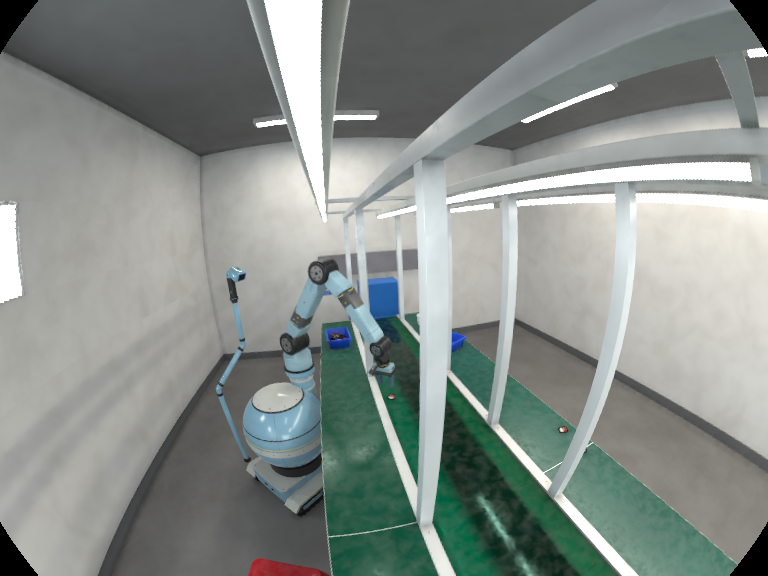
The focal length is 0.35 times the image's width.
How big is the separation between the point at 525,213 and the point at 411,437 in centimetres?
365.4

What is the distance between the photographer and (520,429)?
0.964m

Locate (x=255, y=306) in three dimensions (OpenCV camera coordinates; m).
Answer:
(-1.666, 0.240, 3.242)

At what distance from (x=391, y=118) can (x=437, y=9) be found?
170.0 cm

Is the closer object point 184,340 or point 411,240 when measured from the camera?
point 184,340

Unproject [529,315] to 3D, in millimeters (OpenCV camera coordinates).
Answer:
(2221, 420, 3719)

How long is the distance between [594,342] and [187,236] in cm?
489.0

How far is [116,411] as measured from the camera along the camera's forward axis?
41.58 inches

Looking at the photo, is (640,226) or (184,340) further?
(184,340)

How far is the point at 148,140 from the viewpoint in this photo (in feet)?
5.013

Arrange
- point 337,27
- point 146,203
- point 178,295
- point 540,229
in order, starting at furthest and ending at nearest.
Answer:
point 540,229, point 178,295, point 146,203, point 337,27

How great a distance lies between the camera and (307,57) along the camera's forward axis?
91 mm

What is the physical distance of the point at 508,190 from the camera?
0.608 meters

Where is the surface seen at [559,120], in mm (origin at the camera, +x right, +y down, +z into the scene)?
(1908, -1821, 2115)

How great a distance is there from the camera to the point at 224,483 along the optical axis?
1.342 m

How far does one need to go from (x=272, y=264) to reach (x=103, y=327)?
220.9 cm

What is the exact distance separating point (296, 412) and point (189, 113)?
2486 mm

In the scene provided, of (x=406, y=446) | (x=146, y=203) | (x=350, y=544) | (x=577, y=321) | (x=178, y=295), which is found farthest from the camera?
(x=577, y=321)

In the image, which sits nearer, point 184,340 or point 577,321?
point 184,340

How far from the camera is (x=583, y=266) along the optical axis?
2.610m

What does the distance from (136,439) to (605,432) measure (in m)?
3.671

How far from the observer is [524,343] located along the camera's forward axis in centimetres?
336.3

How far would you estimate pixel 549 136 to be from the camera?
8.739ft
